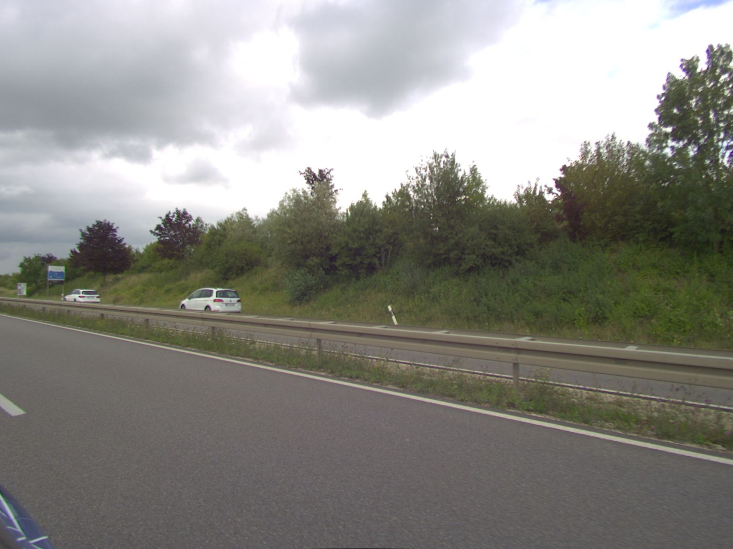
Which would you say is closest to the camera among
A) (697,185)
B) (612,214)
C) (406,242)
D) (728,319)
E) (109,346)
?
(109,346)

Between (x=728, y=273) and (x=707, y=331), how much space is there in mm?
3584

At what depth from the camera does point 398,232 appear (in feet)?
91.0

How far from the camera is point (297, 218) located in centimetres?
3195

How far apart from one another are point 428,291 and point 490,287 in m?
3.79

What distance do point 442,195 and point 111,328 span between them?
17424 mm

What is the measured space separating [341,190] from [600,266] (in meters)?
21.6

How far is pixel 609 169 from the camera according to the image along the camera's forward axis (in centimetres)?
2301

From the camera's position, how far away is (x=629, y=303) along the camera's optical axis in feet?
58.7

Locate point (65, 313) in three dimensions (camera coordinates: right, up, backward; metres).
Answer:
(-13.38, -1.68, -20.25)

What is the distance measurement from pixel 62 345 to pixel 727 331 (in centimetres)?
1985

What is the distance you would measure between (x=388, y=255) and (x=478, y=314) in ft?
29.4

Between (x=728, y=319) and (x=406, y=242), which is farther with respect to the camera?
(x=406, y=242)

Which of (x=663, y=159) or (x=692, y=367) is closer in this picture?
(x=692, y=367)

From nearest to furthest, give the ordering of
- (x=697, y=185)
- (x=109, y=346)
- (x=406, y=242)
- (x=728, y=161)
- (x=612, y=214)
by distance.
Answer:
(x=109, y=346)
(x=697, y=185)
(x=728, y=161)
(x=612, y=214)
(x=406, y=242)

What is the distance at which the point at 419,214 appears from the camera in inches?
1130

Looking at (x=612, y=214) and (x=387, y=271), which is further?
(x=387, y=271)

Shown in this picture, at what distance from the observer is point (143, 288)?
50847mm

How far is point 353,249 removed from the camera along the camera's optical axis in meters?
28.9

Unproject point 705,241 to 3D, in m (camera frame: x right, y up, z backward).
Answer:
(14.17, 1.34, -19.20)

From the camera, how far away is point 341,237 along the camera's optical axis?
29602 mm

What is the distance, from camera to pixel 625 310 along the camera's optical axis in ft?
58.0

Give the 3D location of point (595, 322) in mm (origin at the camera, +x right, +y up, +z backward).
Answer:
(9094, -1840, -18182)
